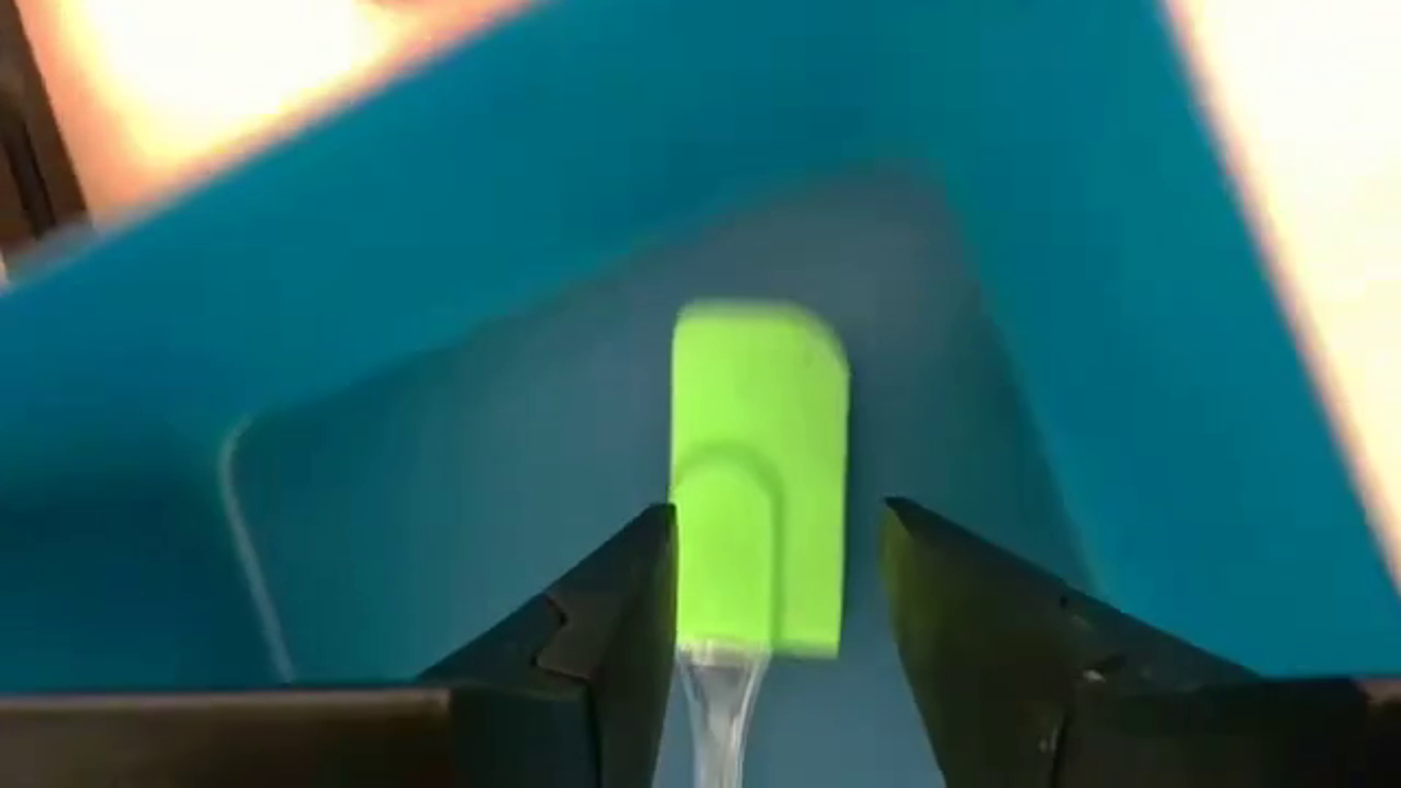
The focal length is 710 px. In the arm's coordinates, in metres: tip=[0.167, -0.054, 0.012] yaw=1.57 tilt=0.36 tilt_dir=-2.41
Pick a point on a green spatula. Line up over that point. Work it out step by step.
Green spatula: pixel (756, 471)
Going straight down, the gripper lands at: (786, 501)
Gap right in the image ≈ -0.005 m
Gap up in the image ≈ 0.005 m
Image right, in the arm's axes = (cos(yaw), sin(yaw)) = (cos(1.57), sin(1.57)) = (0.001, 1.000)
Image up, in the arm's axes = (-sin(yaw), cos(yaw)) = (-1.000, 0.001)
Move = gap right × image right + gap up × image up = -0.005 × (0.001, 1.000) + 0.005 × (-1.000, 0.001) = (-0.005, -0.005) m
Target = tip + move = (0.167, -0.054) + (-0.005, -0.005) = (0.162, -0.059) m
Distance to move = √((-0.005)² + (-0.005)²) = 0.007 m
Lined up to begin with (within 0.02 m)? 0.007 < 0.02, so yes
